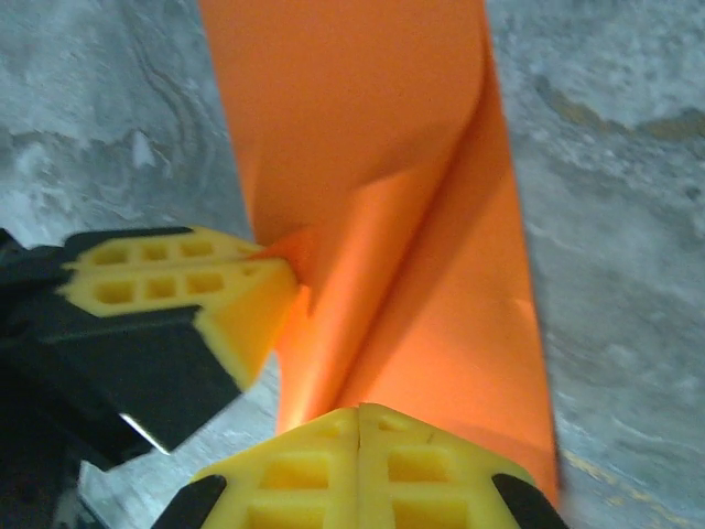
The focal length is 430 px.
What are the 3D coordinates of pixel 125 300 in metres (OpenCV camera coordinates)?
(-0.066, 0.010, 0.123)

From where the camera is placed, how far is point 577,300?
91 mm

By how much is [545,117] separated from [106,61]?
0.226 metres

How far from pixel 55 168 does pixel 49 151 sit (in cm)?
1.5

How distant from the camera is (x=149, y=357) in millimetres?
112

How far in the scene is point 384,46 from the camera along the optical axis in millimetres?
111

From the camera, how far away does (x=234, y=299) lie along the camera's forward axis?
0.396 ft

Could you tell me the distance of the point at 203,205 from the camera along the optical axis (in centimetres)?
18.2

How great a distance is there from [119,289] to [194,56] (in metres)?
0.100

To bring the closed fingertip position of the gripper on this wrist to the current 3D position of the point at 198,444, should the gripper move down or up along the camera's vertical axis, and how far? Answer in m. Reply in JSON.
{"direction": "down", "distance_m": 0.059}

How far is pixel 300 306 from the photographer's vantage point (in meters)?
0.149

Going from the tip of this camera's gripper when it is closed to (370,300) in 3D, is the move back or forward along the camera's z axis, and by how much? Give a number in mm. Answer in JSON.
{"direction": "forward", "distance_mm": 29}

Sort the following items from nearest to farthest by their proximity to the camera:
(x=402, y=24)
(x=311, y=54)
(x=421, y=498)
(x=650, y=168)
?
(x=421, y=498) → (x=650, y=168) → (x=402, y=24) → (x=311, y=54)

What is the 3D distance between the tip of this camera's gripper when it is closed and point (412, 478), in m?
0.023

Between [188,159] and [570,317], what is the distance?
0.519 ft

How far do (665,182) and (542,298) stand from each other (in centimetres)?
3.2

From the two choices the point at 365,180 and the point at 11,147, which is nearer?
the point at 365,180

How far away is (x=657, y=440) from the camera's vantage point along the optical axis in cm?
8.5

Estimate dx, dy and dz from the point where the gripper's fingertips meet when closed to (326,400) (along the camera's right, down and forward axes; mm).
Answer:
(-10, 10, 51)

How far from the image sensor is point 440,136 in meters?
0.105

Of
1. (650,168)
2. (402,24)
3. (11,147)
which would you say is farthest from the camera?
(11,147)

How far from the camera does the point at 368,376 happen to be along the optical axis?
0.441 ft

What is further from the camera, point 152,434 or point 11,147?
point 11,147

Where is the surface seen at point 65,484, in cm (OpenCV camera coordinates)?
(-8.2, 6.3, 12.2)

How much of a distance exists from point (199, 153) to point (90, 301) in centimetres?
8.5

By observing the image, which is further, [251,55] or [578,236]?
[251,55]

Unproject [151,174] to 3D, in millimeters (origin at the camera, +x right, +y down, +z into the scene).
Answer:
(-98, -44, 208)
